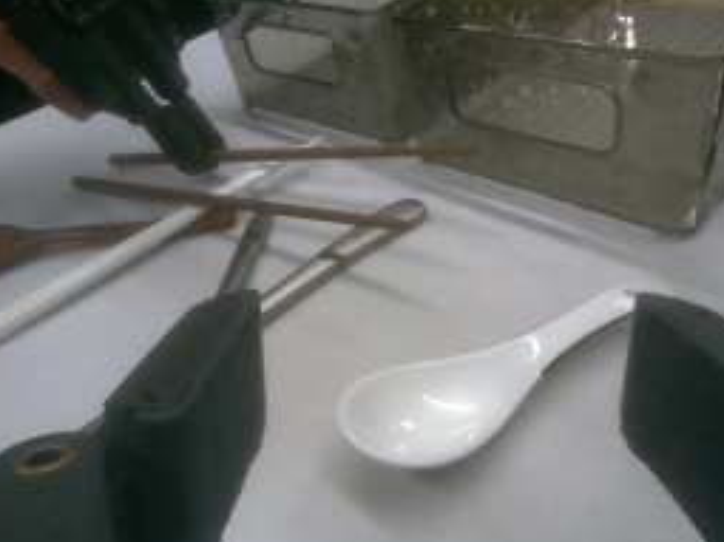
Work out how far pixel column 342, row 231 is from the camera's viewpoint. Around 30 cm.
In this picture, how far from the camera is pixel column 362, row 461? Around 20 cm.
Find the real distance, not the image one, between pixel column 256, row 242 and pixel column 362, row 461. Around 14 cm.
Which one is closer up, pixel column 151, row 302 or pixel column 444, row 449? Pixel column 444, row 449.
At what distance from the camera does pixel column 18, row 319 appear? Around 29 cm.
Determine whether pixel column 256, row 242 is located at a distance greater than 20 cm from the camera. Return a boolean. True
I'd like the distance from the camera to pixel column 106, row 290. Around 30 cm.
